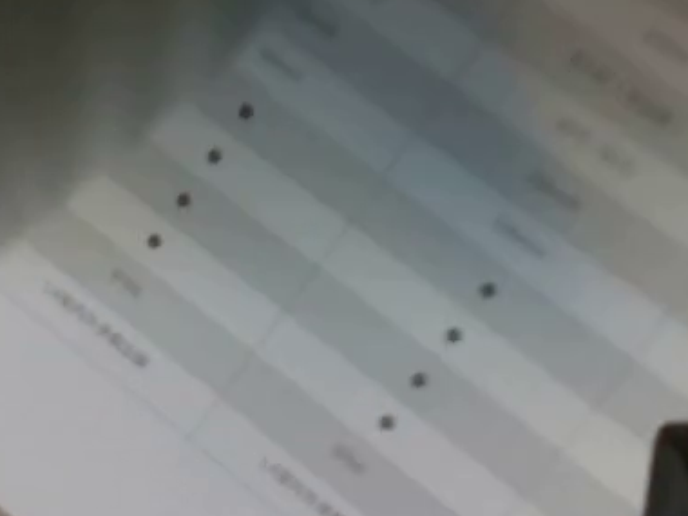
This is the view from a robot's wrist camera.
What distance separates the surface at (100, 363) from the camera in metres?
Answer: 0.182m
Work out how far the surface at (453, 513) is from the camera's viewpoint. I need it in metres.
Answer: 0.174m
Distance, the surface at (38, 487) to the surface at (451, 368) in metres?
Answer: 0.072m
